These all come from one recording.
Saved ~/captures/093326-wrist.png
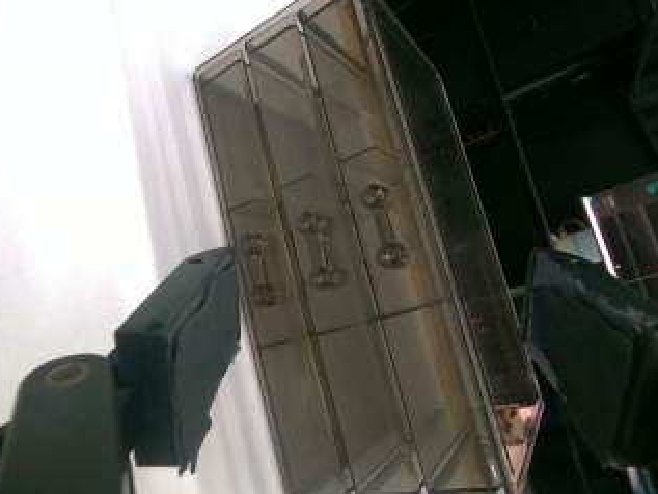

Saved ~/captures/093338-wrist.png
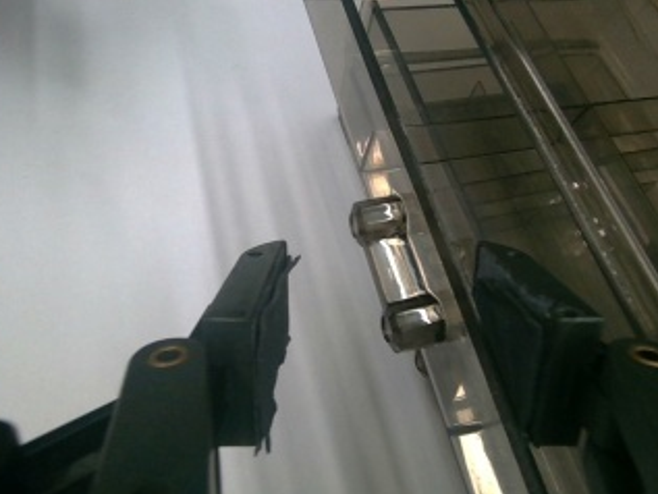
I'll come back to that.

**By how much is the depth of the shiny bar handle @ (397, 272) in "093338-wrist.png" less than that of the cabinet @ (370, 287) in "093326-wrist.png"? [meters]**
0.108

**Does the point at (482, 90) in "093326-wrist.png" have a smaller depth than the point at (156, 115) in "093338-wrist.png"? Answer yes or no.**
No

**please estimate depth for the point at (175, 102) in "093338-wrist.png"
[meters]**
0.219

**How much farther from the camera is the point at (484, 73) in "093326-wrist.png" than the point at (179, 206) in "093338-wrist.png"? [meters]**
1.148

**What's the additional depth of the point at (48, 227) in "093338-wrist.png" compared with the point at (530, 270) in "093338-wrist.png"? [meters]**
0.099

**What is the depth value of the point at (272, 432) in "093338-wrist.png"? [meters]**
0.162

